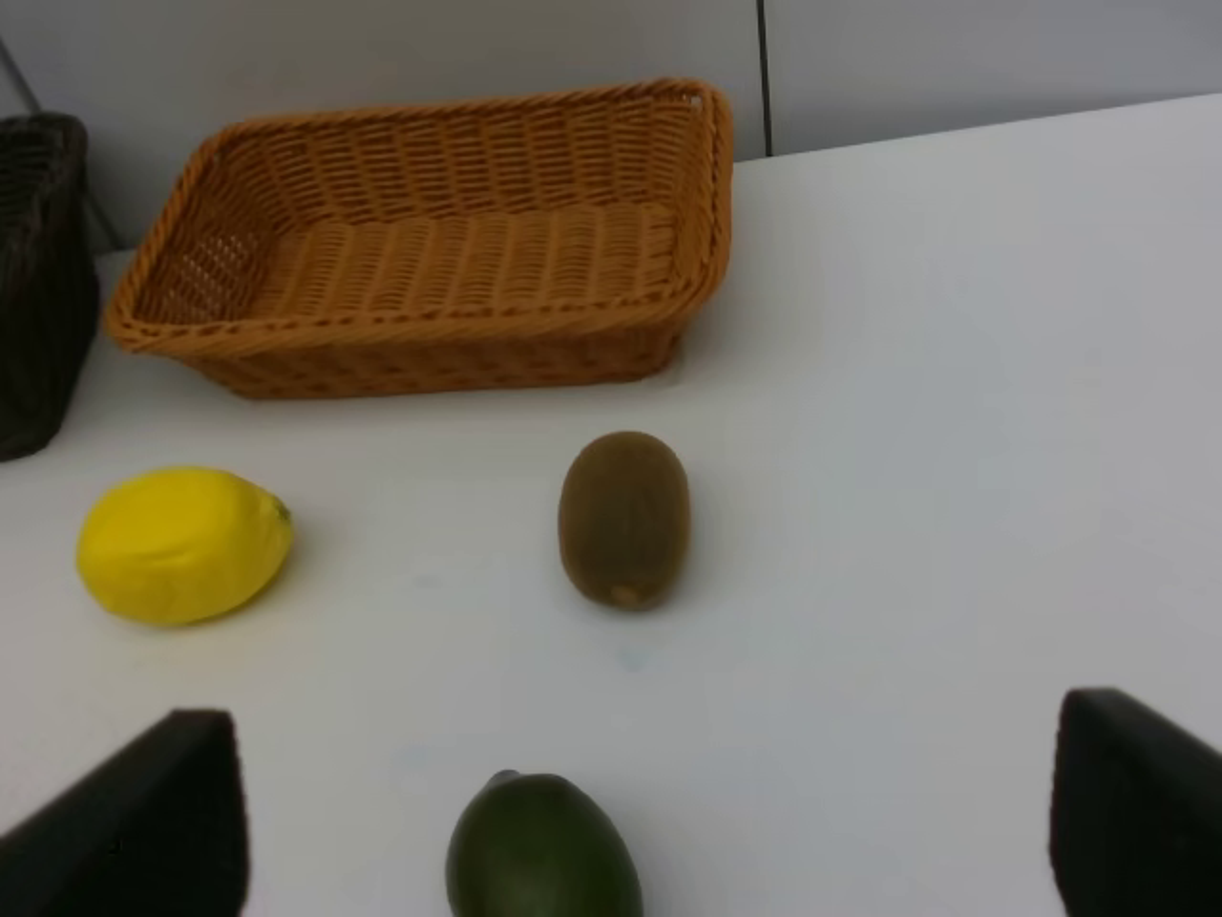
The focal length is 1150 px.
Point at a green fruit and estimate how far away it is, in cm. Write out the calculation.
Pixel: (545, 849)
Endpoints: (449, 843), (623, 843)
Apparent span = 623 - 449 = 174 px
Physical span ≈ 5.4 cm
Distance from the camera = focal length · physical span / apparent span = 1150 · 5.4 / 174 = 35.7 cm
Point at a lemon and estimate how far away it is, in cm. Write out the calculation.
Pixel: (182, 547)
Endpoints: (184, 467), (184, 625)
Apparent span = 625 - 467 = 158 px
Physical span ≈ 6.5 cm
Distance from the camera = focal length · physical span / apparent span = 1150 · 6.5 / 158 = 47.3 cm
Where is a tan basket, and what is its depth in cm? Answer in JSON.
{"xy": [440, 239], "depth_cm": 65.9}
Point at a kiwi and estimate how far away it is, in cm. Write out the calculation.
Pixel: (623, 518)
Endpoints: (558, 521), (690, 521)
Apparent span = 690 - 558 = 132 px
Physical span ≈ 5.2 cm
Distance from the camera = focal length · physical span / apparent span = 1150 · 5.2 / 132 = 45.3 cm
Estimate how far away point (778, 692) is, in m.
0.426
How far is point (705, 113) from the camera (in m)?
0.589
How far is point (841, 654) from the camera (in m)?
0.432
